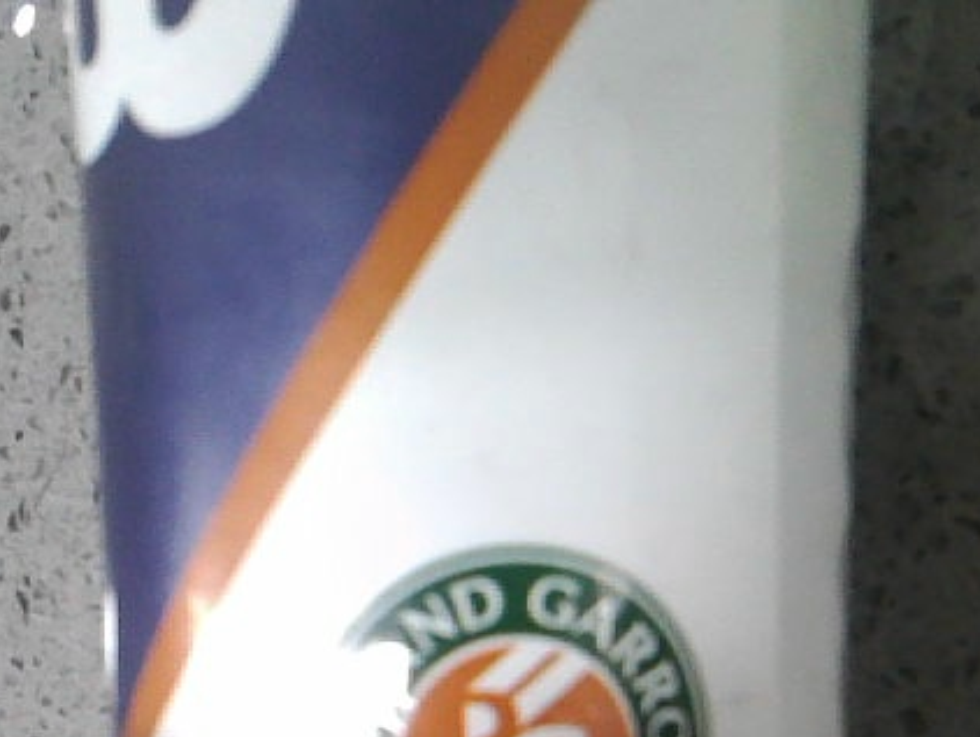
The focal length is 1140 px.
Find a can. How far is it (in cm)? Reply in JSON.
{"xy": [474, 284], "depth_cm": 7.4}
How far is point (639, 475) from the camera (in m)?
0.07
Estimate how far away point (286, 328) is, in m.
0.08
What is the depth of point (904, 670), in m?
0.14
